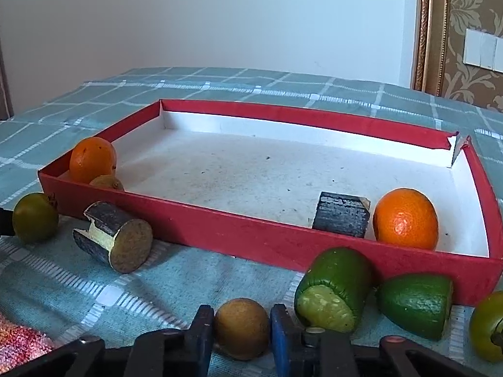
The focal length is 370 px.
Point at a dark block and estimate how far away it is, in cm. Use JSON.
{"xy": [342, 220], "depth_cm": 18.9}
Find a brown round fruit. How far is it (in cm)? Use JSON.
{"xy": [242, 328], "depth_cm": 12.7}
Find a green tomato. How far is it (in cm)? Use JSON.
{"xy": [500, 325], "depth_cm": 12.7}
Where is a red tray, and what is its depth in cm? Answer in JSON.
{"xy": [245, 235], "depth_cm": 19.4}
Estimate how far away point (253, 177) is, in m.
0.29
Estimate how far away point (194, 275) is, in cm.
20.1
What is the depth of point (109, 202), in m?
0.22
